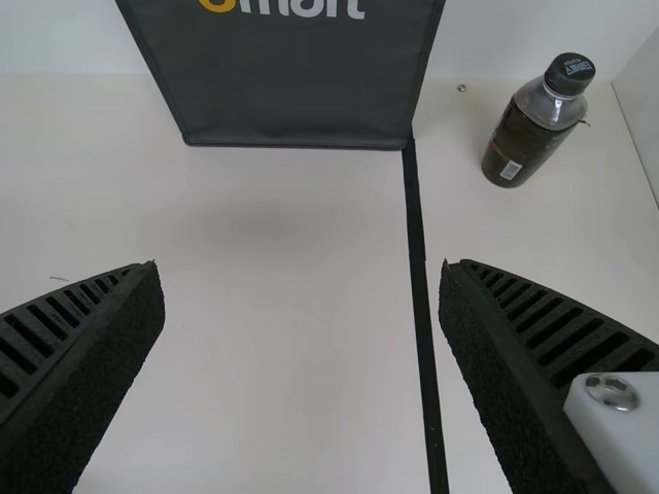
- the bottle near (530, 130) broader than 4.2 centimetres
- Yes.
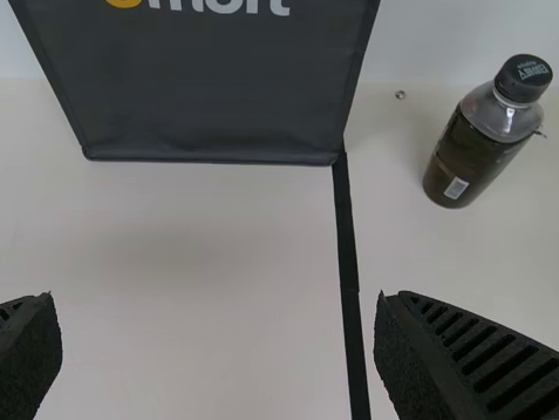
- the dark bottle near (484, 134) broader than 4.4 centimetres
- Yes.
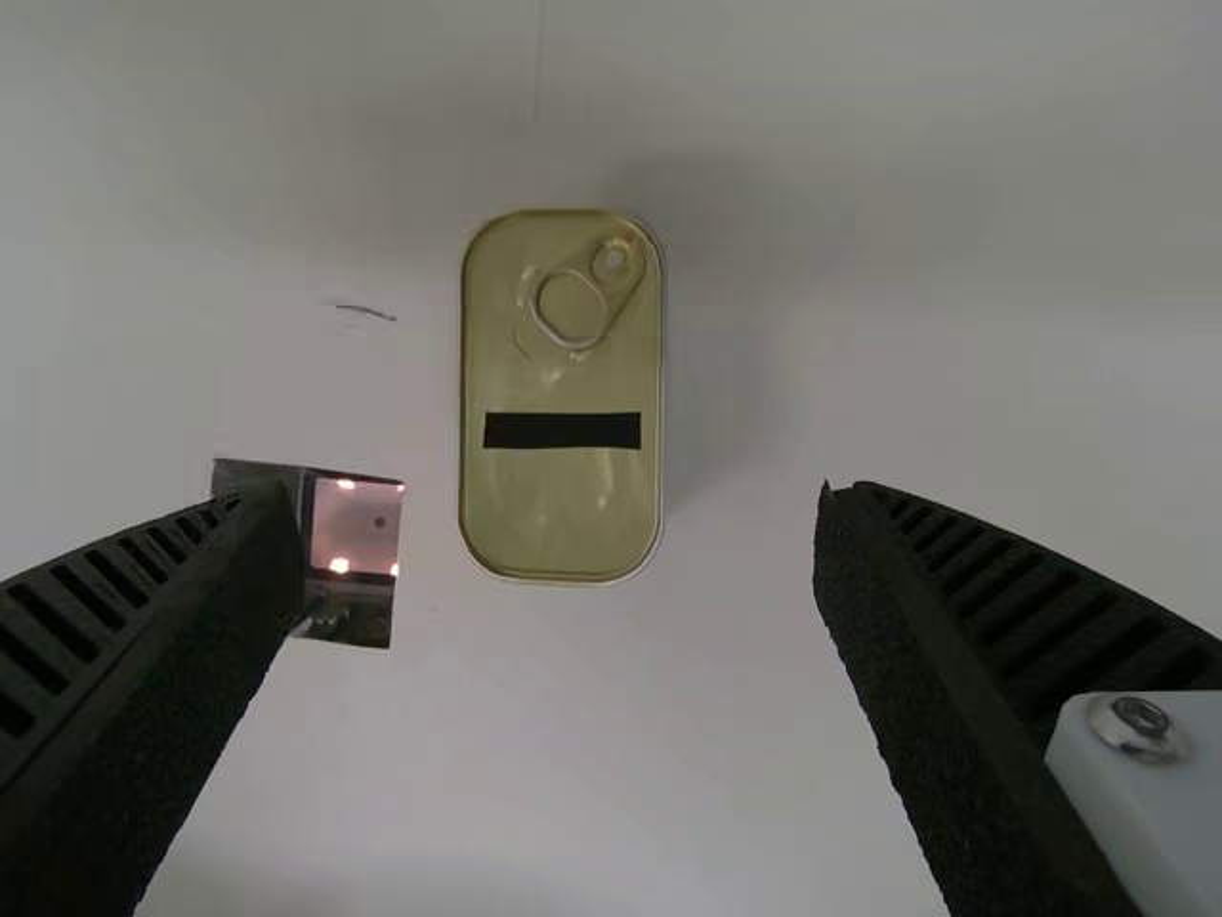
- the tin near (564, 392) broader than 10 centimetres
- No.
